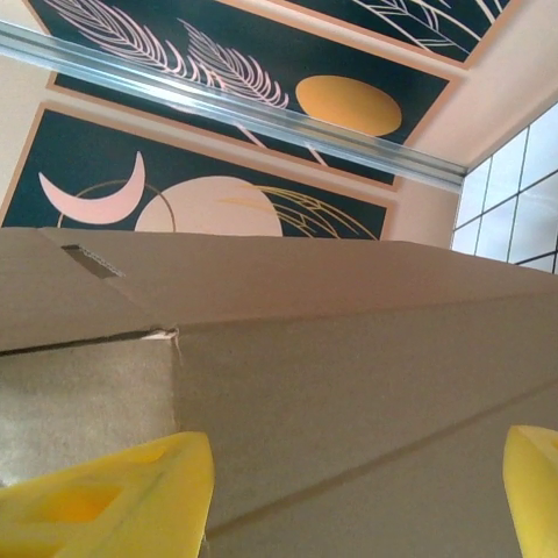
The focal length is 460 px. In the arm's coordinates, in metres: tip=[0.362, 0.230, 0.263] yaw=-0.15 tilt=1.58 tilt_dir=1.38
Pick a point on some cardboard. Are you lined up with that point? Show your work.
Cardboard: pixel (335, 365)
Where the gripper would land if lowered vertically: right of the picture
Error right in the picture ≈ -0.016 m
Error up in the picture ≈ 0.055 m
Picture right, in the arm's axes = (cos(yaw), sin(yaw)) = (cos(-0.15), sin(-0.15)) = (0.989, -0.149)
Picture up, in the arm's axes = (-sin(yaw), cos(yaw)) = (0.149, 0.989)
Move = error right × picture right + error up × picture up = -0.016 × (0.989, -0.149) + 0.055 × (0.149, 0.989) = (-0.008, 0.057) m
New position = tip + move = (0.362, 0.230) + (-0.008, 0.057) = (0.354, 0.287) m
Length of the move = √((-0.008)² + 0.057²) = 0.058 m
Lined up (within 0.02 m)? 0.058 ≥ 0.02, so no
